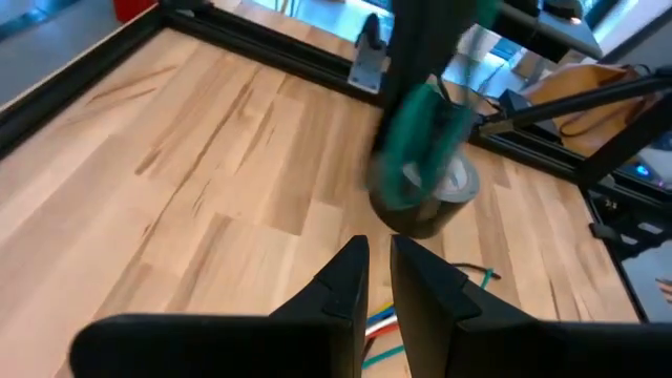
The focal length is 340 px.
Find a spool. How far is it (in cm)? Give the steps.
Position in the image: (418, 221)
Edges: (383, 221), (478, 180)
Span in the image = sqrt((478 - 383)^2 + (221 - 180)^2) = 103 px
Physical span ≈ 11.6 cm
Depth = focal length * physical span / span in the image = 340 * 11.6 / 103 = 38.3 cm
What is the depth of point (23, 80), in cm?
140.5
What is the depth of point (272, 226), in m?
0.35
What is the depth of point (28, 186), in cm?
29.1
